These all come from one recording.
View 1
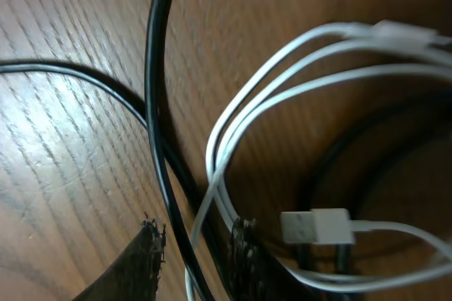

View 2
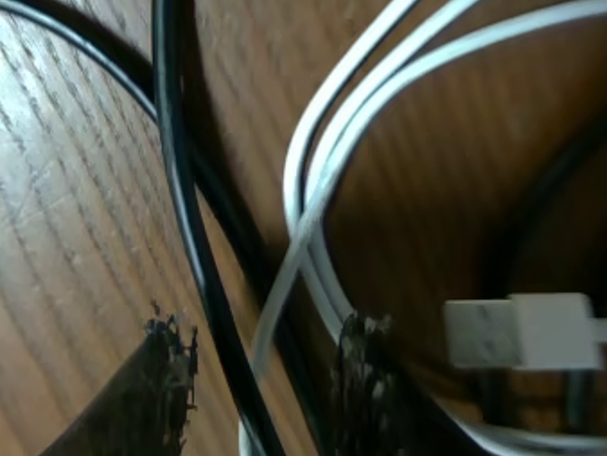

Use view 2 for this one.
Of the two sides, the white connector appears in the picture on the right.
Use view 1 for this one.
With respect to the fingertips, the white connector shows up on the right side of the frame.
